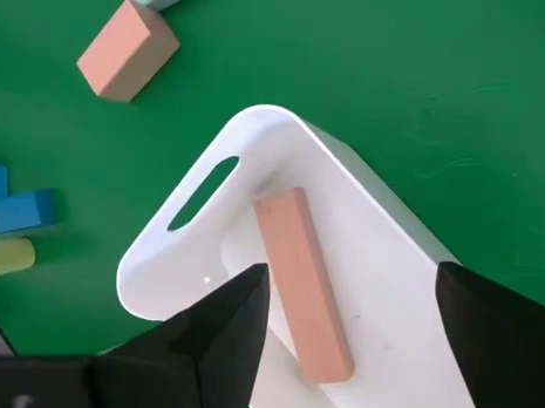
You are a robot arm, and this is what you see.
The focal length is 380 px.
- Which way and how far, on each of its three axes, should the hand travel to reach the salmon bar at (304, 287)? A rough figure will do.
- 16 mm to the left / 68 mm down / 104 mm forward
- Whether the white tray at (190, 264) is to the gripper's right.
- nope
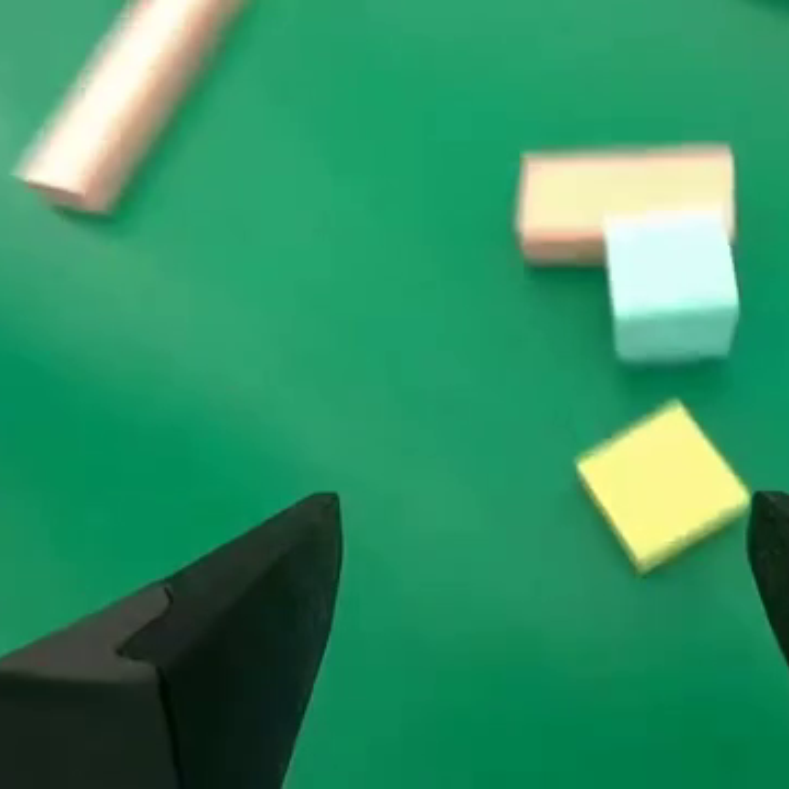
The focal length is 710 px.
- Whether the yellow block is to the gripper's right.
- yep
